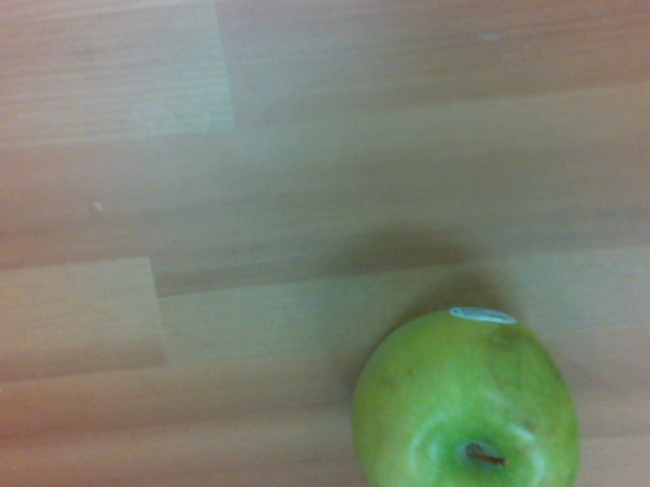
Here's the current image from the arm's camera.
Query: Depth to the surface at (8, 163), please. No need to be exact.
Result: 0.24 metres
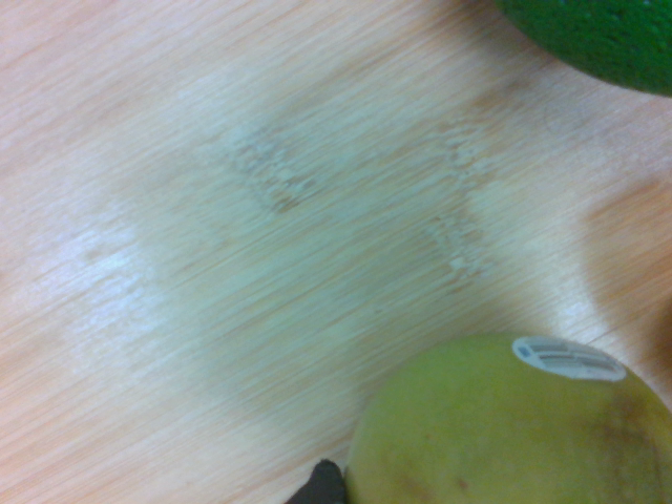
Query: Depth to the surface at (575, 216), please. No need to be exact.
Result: 0.19 metres
